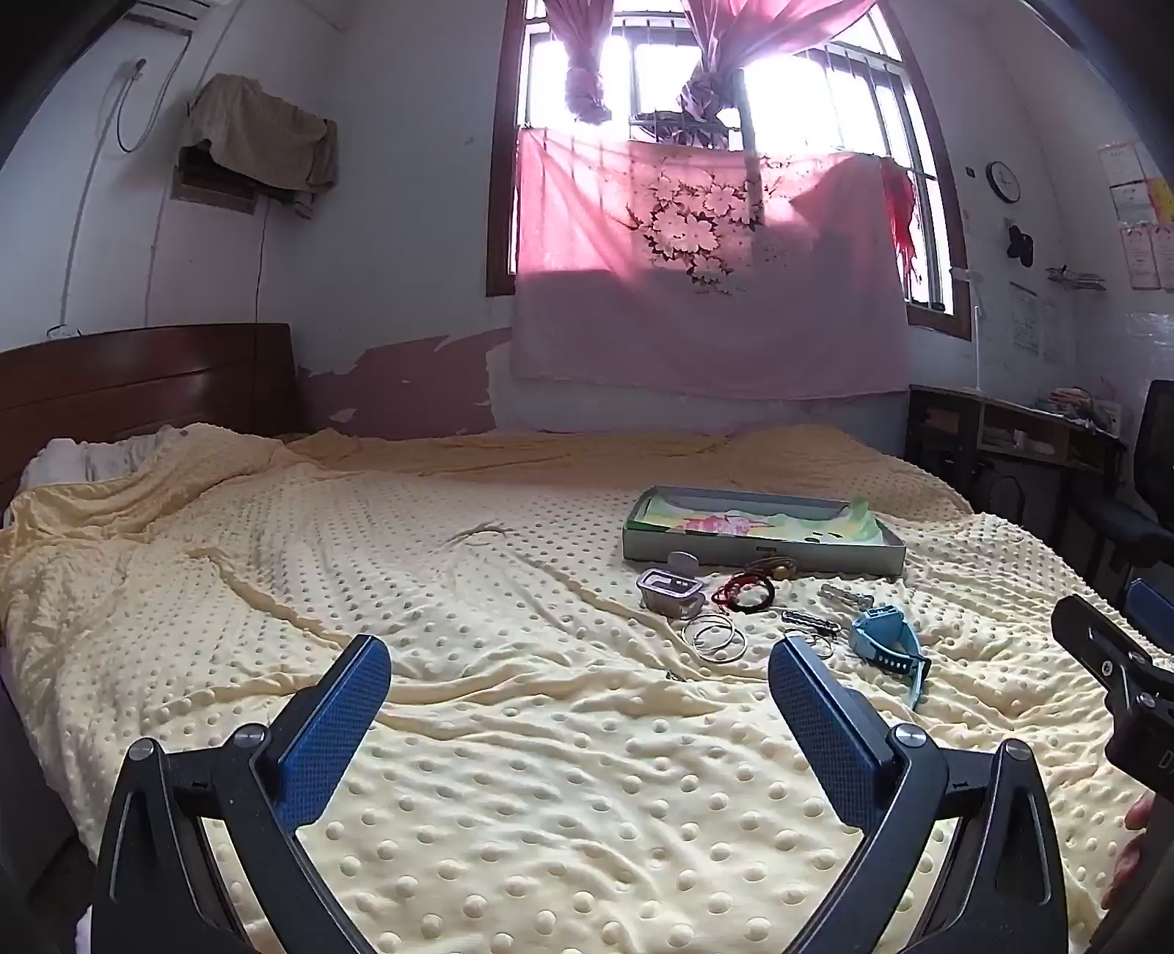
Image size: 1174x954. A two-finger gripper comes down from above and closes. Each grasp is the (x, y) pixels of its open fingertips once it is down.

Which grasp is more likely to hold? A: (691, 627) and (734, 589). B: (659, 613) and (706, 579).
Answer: B

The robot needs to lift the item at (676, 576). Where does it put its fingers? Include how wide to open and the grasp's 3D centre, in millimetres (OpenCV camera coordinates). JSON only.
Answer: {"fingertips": [[641, 608], [704, 578]], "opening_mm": 89, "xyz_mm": [88, 76, 412]}

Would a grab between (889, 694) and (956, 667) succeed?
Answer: No

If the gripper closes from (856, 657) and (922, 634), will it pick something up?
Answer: Yes

